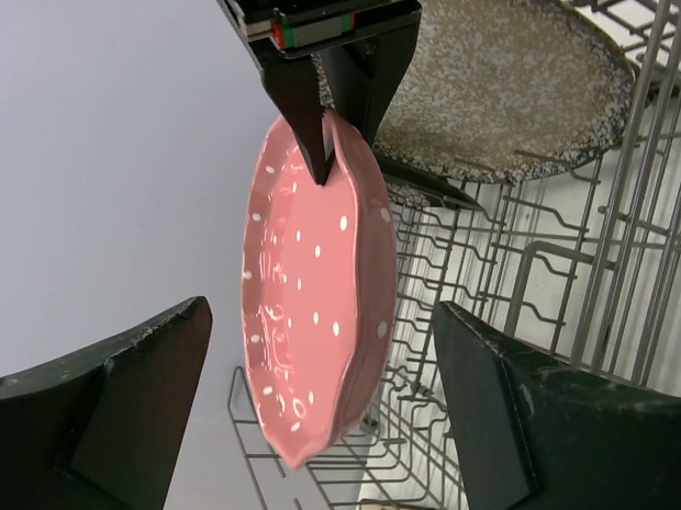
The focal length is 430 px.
The spot at <174, 484> sits 0.615 m from the camera.
The range from the camera to the spot at <415, 318> is 0.614 m.
The straight-line distance between the spot at <415, 318> and the spot at <663, 391> is 0.315 m.
Of the spot at <663, 391> and the spot at <551, 17>, the one in front from the camera's view is the spot at <551, 17>.
